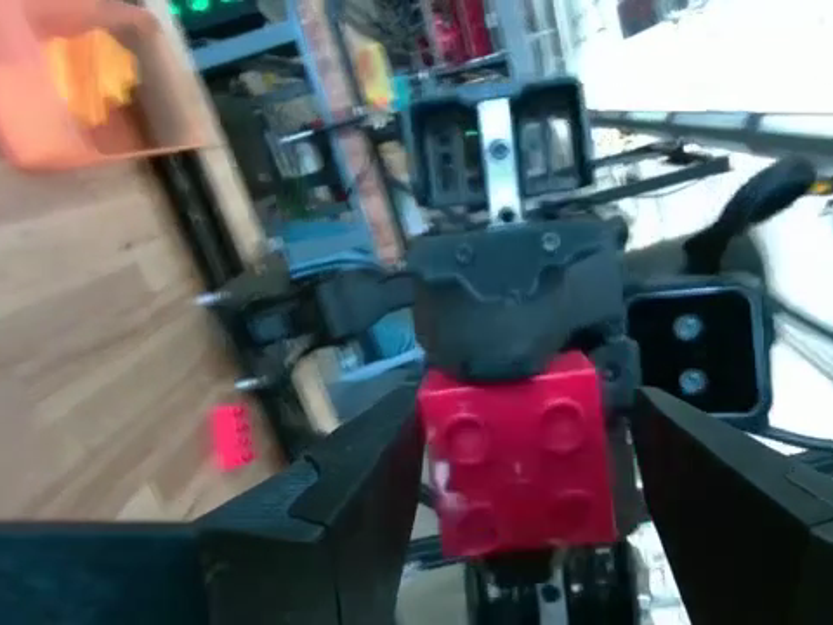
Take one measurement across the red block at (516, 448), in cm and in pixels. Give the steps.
Physical size ≈ 3.1 cm
Endpoints: (507, 384), (530, 547)
Apparent size = sqrt((530 - 507)^2 + (547 - 384)^2) = 165 px
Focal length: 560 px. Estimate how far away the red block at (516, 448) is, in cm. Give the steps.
Depth = focal length * physical size / apparent size = 560 * 3.1 / 165 = 10.5 cm
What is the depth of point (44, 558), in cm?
3.5
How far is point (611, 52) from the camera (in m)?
4.696
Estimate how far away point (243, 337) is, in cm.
63.8
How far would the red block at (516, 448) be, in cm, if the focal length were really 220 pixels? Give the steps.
Depth = focal length * physical size / apparent size = 220 * 3.1 / 165 = 4.1 cm
